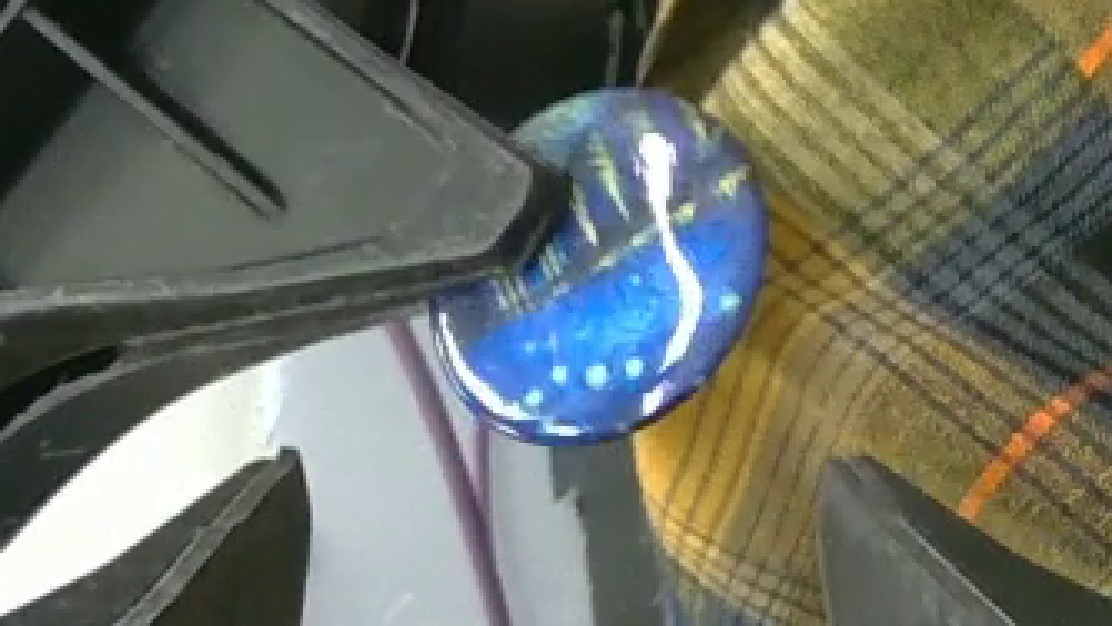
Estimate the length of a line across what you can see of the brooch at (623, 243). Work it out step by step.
Real span ≈ 4.5 cm
Opposite edges: (528, 442), (689, 106)
Span in pixels = sqrt((689 - 528)^2 + (442 - 106)^2) = 373 px
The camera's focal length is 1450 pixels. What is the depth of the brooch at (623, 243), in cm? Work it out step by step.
Depth = focal length * real span / span in pixels = 1450 * 4.5 / 373 = 17.5 cm
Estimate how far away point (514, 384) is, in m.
0.170
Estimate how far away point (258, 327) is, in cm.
18.6
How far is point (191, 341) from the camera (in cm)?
19.1
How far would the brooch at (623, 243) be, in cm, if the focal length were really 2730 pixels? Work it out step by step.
Depth = focal length * real span / span in pixels = 2730 * 4.5 / 373 = 32.9 cm
